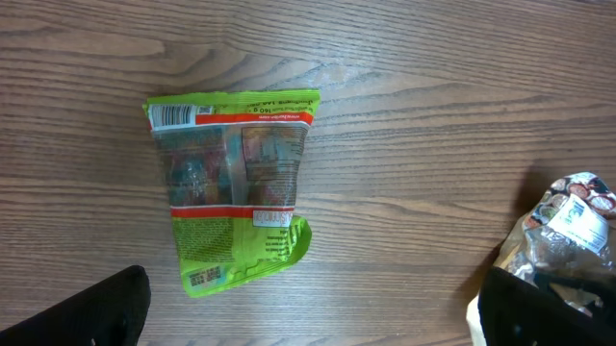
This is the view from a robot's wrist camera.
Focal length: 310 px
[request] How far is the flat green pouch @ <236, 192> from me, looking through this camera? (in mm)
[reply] Its depth is about 249 mm.
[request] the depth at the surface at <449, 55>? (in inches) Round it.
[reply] The camera is 12 in from the surface at <449, 55>.
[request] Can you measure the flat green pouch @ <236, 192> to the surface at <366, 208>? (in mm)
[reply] approx 135 mm
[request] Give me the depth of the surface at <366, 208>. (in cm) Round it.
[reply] Roughly 32 cm.
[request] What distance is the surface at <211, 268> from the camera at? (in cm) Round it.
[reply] I'd estimate 27 cm.
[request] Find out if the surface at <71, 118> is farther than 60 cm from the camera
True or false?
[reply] false
